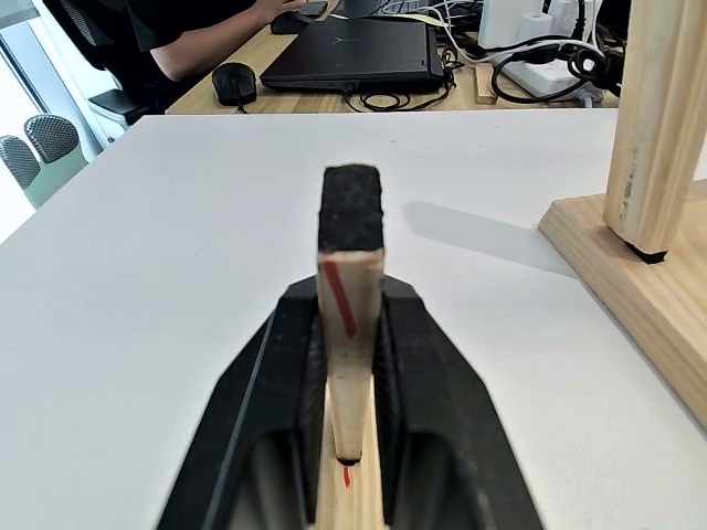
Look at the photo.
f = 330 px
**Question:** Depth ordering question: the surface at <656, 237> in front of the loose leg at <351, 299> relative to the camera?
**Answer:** No

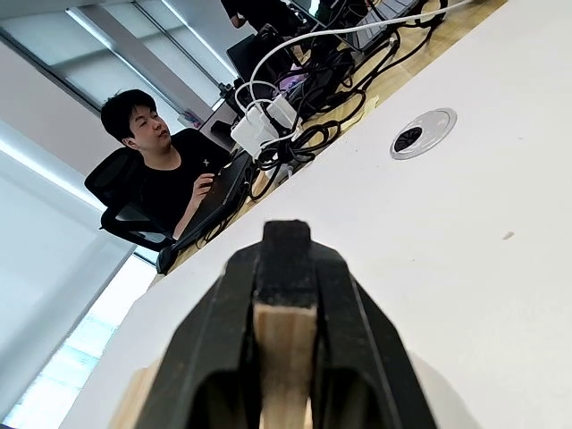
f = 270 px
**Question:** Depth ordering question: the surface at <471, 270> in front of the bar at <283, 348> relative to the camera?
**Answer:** No

